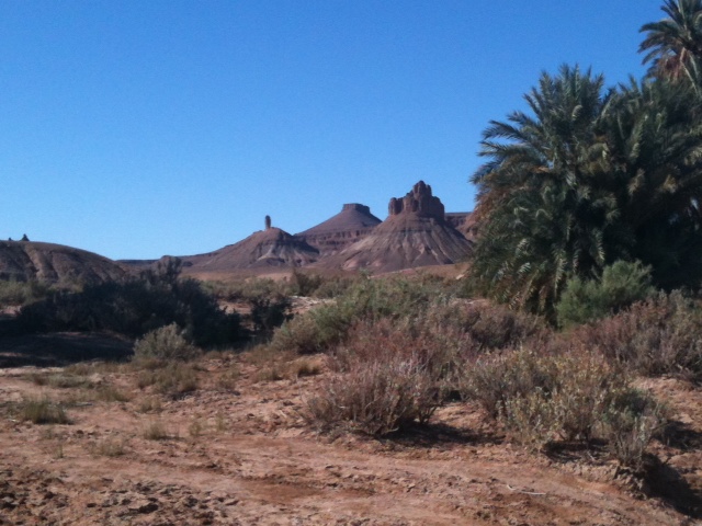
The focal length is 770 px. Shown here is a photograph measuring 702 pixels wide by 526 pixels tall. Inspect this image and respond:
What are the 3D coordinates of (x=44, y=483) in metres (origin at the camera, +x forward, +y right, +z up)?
(6.46, -2.57, -1.86)

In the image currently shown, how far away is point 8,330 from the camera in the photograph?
21.7 m

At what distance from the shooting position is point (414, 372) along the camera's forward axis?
9.70 metres

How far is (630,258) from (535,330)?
690 cm

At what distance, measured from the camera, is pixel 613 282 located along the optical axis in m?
15.9

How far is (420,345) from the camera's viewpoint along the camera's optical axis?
10.7 m

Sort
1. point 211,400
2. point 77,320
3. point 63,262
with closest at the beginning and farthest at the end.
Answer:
point 211,400 → point 77,320 → point 63,262

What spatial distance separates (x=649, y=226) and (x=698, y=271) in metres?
1.80

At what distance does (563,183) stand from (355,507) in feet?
52.7

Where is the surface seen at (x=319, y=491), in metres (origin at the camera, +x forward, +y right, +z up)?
(6.55, -0.27, -1.95)

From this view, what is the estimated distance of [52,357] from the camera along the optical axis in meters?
17.7

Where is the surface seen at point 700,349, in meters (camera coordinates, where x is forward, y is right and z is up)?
(10.53, 4.78, -1.18)

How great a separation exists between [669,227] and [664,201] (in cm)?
134

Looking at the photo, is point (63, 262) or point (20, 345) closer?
point (20, 345)

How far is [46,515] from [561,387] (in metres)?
5.48

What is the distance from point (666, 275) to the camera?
67.0 ft

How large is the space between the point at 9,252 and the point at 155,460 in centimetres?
5884

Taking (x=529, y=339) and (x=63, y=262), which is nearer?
(x=529, y=339)

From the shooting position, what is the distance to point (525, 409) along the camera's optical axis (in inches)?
318

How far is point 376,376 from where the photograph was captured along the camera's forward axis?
8484mm

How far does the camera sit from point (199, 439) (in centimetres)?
852

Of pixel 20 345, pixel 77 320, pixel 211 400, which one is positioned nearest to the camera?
pixel 211 400
